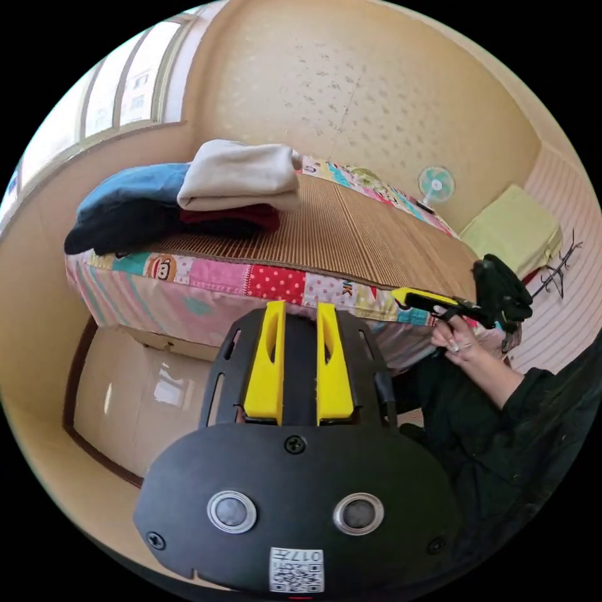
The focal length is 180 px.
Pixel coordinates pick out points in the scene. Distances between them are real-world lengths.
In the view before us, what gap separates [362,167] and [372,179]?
0.31 meters

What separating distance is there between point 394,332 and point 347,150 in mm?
1740

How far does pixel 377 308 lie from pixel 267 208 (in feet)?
1.17

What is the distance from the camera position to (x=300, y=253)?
0.41 m

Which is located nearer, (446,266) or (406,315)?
(406,315)

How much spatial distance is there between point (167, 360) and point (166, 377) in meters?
0.09

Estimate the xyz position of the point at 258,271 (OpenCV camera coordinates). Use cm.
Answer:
(-9.0, -7.0, 35.1)

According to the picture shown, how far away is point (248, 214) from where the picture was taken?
36.1cm

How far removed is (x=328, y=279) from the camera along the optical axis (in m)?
0.39

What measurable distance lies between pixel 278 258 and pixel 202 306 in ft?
0.68

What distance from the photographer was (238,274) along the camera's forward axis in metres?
0.34

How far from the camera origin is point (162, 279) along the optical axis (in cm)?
30.6

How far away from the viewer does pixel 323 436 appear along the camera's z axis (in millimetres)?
48

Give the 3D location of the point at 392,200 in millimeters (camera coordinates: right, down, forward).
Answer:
(685, -800, 1104)

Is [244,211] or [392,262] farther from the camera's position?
[392,262]

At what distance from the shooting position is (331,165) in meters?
1.27

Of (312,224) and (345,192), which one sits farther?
(345,192)

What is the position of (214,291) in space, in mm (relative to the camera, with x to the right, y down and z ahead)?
(-182, -29, 335)

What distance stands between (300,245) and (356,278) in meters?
0.16

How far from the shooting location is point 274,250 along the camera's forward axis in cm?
39.1

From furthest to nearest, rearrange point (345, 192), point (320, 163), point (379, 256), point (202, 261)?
1. point (320, 163)
2. point (345, 192)
3. point (379, 256)
4. point (202, 261)

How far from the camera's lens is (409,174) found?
1.33 m

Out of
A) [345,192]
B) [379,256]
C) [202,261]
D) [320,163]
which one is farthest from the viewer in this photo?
[320,163]
